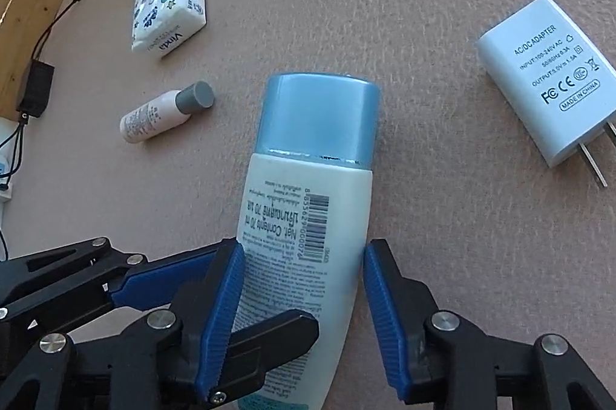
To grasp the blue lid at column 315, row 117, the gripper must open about 4 cm.
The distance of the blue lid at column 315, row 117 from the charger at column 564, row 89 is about 8 cm.
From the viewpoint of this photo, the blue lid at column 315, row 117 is 12 cm away.
